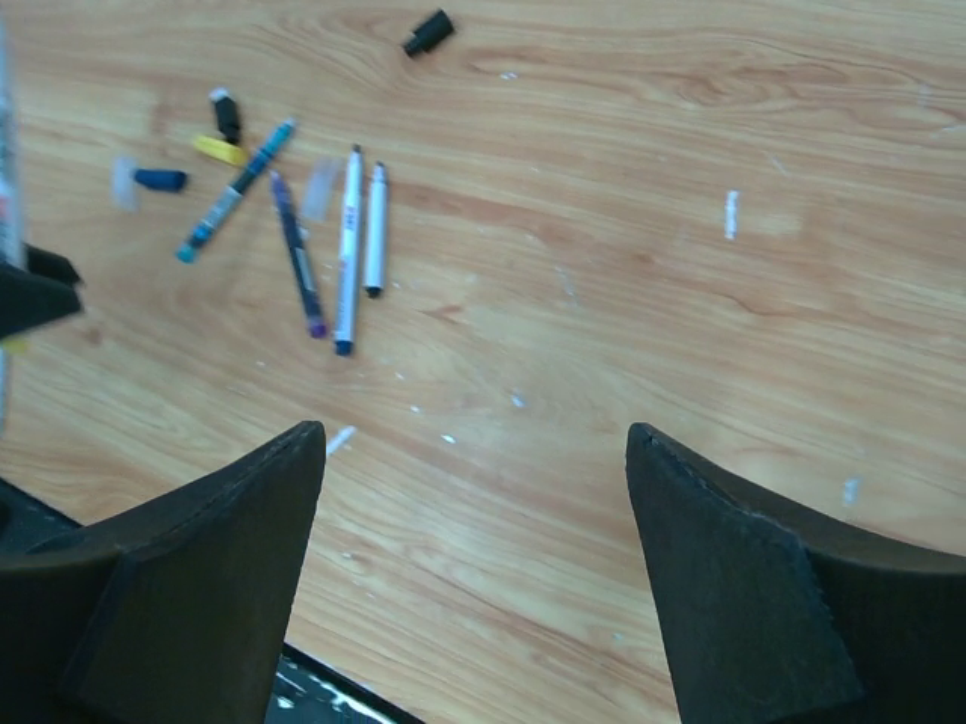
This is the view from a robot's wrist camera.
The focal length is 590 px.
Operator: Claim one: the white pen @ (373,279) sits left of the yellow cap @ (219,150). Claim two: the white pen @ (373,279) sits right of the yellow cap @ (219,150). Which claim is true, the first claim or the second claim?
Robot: the second claim
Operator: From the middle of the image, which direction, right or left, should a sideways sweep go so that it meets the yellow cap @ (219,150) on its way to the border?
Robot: left
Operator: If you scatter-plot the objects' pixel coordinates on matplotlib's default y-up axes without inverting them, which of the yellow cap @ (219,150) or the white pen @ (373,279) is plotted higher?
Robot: the white pen
